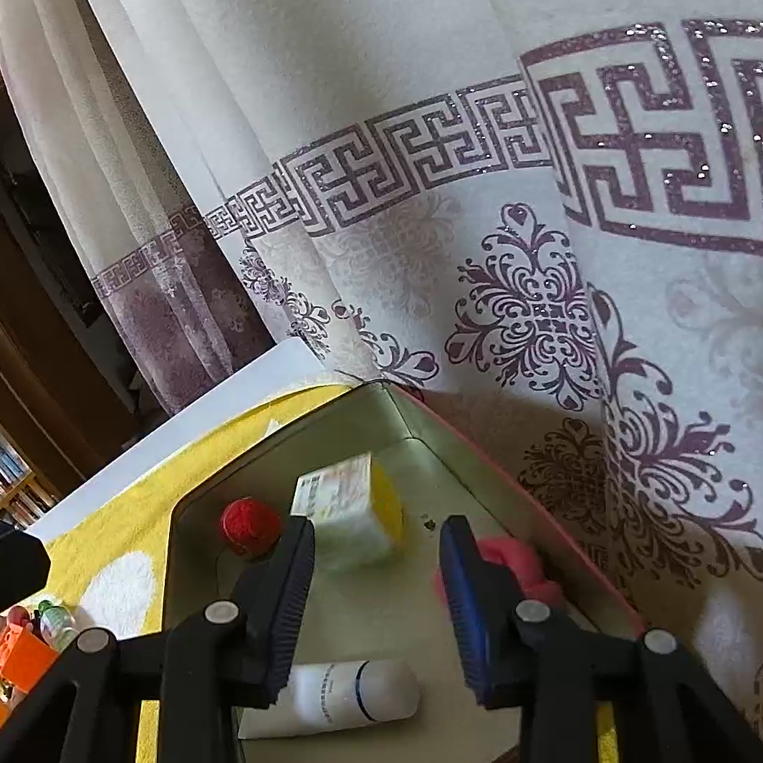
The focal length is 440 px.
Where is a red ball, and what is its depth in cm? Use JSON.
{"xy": [250, 526], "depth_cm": 27.0}
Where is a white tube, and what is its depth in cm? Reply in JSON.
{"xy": [342, 698], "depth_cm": 15.3}
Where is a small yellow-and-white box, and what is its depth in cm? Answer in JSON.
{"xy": [352, 511], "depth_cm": 21.7}
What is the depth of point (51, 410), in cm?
142.3
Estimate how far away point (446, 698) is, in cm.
16.1
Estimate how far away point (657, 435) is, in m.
0.118
